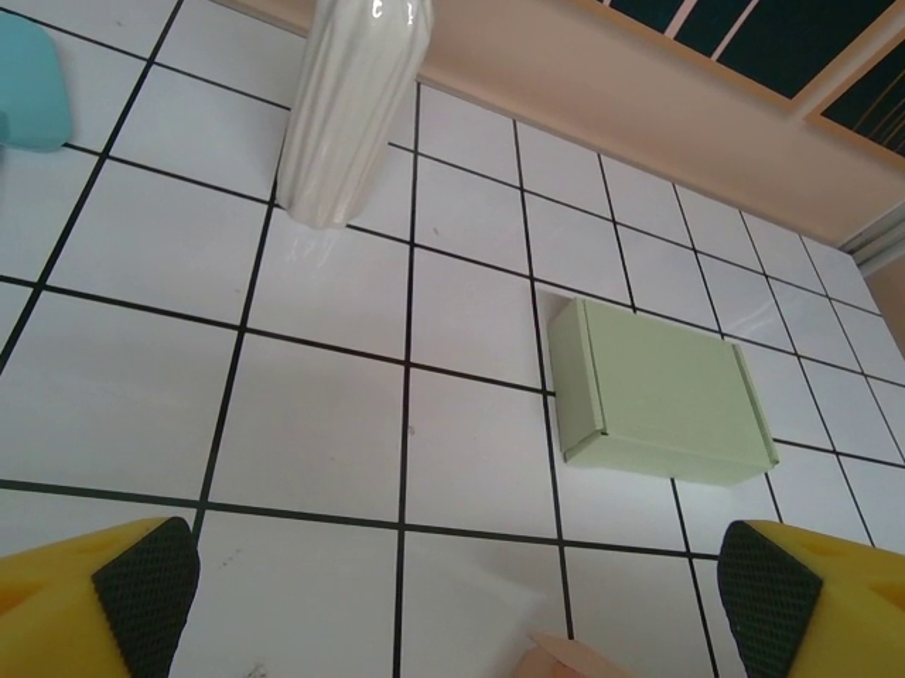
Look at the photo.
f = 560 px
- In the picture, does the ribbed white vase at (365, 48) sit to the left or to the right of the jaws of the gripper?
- left
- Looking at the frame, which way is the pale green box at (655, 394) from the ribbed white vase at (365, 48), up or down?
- down
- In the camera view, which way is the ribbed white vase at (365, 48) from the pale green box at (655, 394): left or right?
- left
